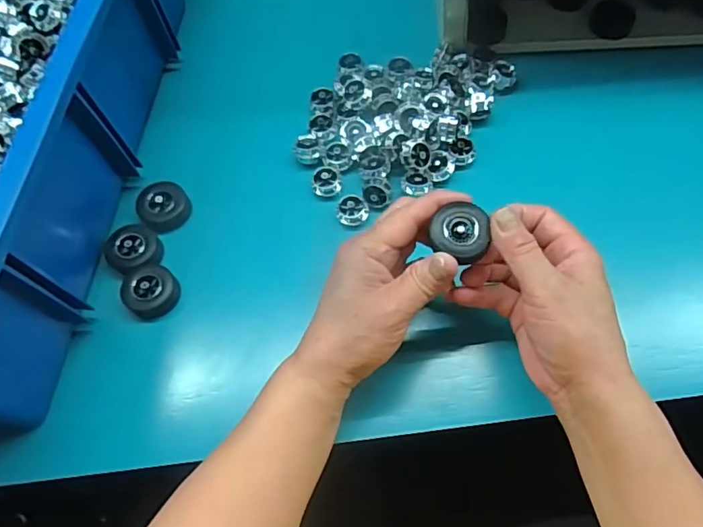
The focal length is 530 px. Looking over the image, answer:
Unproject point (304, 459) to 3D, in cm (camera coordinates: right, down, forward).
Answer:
(-2.6, 11.7, 31.5)

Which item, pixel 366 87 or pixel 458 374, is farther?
pixel 366 87

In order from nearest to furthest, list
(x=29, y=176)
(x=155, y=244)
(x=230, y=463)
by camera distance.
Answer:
1. (x=230, y=463)
2. (x=29, y=176)
3. (x=155, y=244)

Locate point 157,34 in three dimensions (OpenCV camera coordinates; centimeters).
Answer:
(-16.0, -19.2, 50.0)

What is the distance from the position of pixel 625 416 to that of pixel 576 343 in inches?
1.83

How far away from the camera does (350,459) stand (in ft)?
1.680

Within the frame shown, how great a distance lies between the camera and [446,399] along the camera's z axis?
1.176ft

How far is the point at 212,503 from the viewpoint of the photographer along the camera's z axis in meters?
0.295

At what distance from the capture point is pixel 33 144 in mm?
353

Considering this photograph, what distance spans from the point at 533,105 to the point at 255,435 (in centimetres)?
37.6

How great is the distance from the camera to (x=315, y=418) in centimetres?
31.4

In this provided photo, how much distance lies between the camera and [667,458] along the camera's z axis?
9.98 inches

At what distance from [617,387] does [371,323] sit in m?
0.142

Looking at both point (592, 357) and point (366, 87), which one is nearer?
point (592, 357)

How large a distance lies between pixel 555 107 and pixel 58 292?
1.405 feet

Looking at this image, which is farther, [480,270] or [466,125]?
[466,125]

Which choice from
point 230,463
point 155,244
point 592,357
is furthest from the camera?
point 155,244

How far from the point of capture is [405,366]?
37.8 cm

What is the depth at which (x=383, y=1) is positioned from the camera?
0.672 meters

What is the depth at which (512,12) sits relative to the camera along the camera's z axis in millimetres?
520

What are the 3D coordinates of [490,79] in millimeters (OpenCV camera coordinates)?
(127, -164, 478)

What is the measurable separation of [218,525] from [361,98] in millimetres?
339

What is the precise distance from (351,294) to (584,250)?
0.143 meters
